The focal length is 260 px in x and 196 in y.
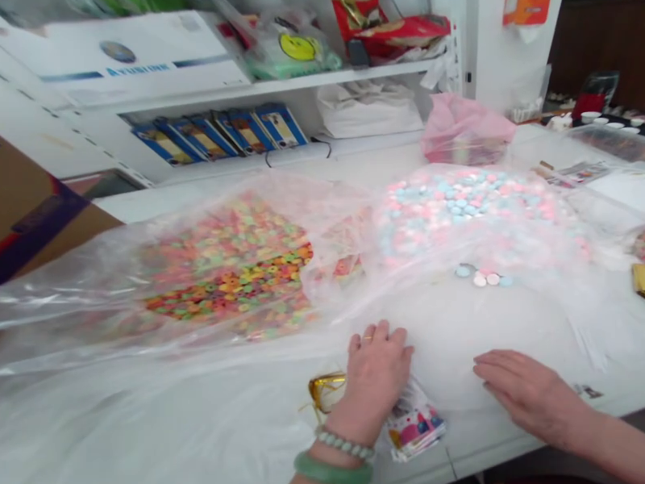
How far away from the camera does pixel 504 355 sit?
256 mm

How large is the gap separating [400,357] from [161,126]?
1346 millimetres

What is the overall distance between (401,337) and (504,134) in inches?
29.02

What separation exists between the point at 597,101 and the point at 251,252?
1.590 meters

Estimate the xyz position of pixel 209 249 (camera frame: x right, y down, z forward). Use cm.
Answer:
(-18.6, 1.8, 60.4)

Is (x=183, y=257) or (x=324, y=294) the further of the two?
(x=183, y=257)

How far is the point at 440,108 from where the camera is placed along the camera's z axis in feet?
2.406

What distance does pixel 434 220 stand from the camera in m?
0.502

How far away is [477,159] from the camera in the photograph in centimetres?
69.6

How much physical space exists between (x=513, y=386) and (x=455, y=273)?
263 mm

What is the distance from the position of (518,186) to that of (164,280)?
2.368ft

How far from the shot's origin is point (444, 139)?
71.0cm

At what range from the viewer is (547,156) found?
535 millimetres

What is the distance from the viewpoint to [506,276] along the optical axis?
387 mm

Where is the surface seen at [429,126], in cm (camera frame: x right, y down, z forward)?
(31.5, -48.6, 76.1)

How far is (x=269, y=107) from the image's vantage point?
1.227 m

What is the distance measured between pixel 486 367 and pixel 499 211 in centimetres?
37.7

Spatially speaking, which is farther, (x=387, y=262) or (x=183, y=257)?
(x=183, y=257)

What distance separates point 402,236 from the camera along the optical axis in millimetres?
520

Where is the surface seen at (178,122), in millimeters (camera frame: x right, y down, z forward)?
(-461, -563, 1220)
